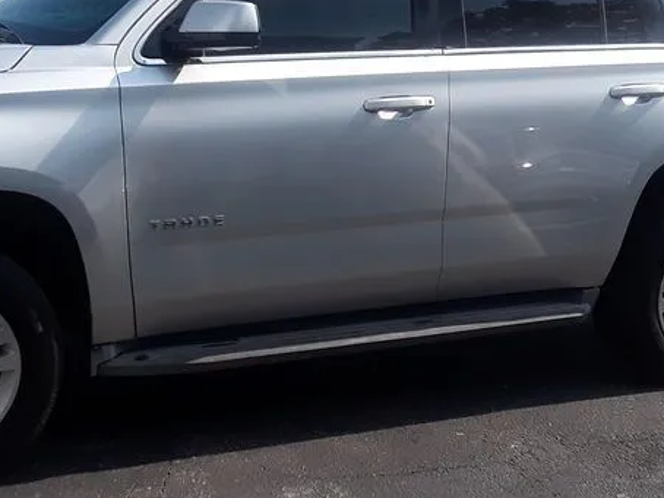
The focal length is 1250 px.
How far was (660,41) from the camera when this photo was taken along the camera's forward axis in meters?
5.21

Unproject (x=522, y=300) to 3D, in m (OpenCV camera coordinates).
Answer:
(0.76, 0.20, 5.11)

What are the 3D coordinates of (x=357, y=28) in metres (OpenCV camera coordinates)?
(0.09, -0.81, 4.58)

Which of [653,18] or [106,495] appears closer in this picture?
[106,495]

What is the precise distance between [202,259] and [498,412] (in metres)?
1.57

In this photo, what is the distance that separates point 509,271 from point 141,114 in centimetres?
169

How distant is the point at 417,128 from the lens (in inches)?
180

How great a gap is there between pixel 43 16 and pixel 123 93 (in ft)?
2.41

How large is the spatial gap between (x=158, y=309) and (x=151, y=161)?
0.52 meters

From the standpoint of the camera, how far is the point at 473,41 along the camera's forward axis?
4.80 m

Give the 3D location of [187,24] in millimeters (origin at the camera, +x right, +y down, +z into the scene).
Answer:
(-467, -728, 4002)

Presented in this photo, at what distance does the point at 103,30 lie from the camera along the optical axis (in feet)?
13.7

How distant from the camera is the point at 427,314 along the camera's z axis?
15.9 feet

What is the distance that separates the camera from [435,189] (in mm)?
4662

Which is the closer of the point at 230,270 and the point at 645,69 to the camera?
the point at 230,270

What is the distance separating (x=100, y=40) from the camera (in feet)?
13.5

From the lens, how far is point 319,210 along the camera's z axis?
14.5ft

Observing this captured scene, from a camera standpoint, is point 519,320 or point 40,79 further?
point 519,320

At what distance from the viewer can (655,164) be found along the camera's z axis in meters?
5.16

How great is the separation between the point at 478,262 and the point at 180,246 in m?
1.26

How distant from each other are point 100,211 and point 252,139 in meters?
0.59
